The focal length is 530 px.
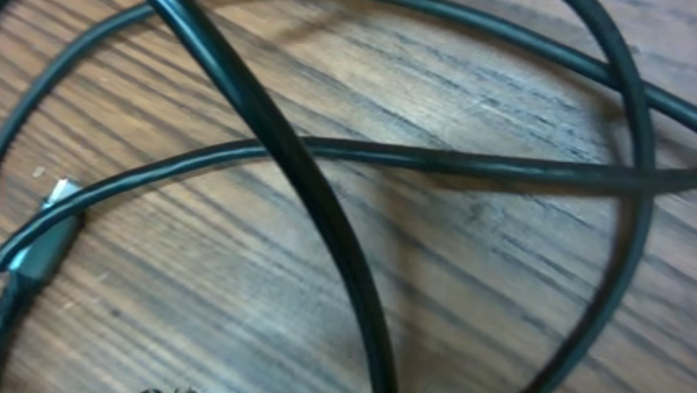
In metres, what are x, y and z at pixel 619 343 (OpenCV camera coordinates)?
(0.059, 0.032, 0.121)

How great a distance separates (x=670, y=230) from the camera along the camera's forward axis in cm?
12.1

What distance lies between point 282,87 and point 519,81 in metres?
0.056

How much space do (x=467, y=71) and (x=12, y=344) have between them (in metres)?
0.143

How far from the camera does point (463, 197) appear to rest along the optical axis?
127 millimetres

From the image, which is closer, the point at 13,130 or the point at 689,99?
the point at 689,99

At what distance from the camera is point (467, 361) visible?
0.409ft

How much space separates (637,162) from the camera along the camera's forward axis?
122 mm

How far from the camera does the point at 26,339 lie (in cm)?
13.9

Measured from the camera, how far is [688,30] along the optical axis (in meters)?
0.123

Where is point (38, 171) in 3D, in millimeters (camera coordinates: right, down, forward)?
(-87, -7, 141)

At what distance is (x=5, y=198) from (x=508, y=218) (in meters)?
0.135

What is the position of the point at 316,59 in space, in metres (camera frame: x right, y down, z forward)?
(-0.008, -0.033, 0.133)

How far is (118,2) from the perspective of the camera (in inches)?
5.54

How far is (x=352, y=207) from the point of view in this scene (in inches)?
5.13

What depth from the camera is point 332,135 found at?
5.18 inches

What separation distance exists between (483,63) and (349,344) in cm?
7.3

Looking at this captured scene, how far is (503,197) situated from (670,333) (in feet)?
0.148
